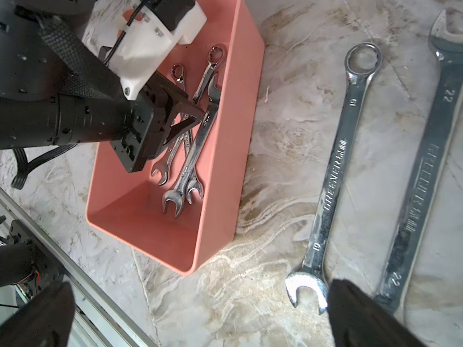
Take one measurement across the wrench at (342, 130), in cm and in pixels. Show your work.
True span ~ 21.1 cm
Edge pixels: (307, 287), (362, 43)
Apparent span = sqrt((362 - 307)**2 + (287 - 43)**2) = 250 px
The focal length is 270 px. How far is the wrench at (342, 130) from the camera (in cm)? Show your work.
Distance from the camera = focal length * true span / apparent span = 270 * 21.1 / 250 = 22.8 cm
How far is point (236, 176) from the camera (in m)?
0.27
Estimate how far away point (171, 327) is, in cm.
32.3
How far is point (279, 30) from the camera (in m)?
0.29
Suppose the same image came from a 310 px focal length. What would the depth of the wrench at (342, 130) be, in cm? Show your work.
Distance from the camera = focal length * true span / apparent span = 310 * 21.1 / 250 = 26.2 cm
